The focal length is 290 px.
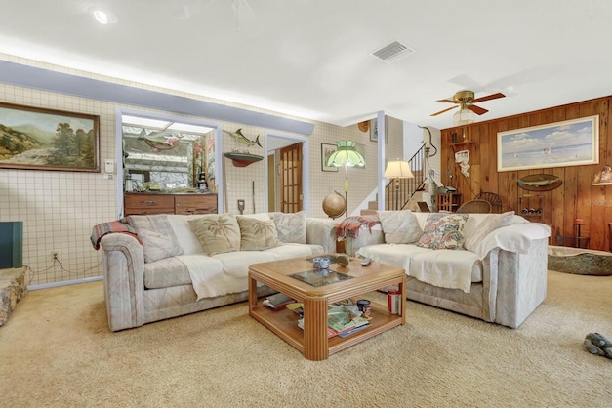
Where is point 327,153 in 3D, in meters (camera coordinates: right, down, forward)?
(0.42, -0.99, 5.68)

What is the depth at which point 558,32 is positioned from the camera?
2619mm

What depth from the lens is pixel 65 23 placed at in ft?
8.16

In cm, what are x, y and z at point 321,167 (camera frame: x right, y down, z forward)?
(30, -71, 560)

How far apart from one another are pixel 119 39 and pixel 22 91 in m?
1.35

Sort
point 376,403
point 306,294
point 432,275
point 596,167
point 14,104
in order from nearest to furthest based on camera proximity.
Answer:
point 376,403, point 306,294, point 432,275, point 14,104, point 596,167

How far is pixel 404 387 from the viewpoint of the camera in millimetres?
1437

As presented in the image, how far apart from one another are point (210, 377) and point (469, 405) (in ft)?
4.10

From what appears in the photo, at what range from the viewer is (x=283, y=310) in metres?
2.27

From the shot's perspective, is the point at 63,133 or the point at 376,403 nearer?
the point at 376,403

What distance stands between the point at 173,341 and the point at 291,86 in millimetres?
3212

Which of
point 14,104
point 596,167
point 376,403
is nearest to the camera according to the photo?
point 376,403

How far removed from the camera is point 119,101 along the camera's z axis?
354cm

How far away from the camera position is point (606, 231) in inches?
173

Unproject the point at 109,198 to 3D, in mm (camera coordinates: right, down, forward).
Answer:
(-2396, -67, 3566)

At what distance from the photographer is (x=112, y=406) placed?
1318mm

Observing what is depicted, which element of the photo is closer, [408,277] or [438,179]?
[408,277]

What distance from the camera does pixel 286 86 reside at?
387cm

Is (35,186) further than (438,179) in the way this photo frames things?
No

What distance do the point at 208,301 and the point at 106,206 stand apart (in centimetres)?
212

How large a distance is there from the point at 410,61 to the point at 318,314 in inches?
114

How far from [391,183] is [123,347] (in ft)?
19.7

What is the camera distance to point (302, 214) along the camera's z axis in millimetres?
3542
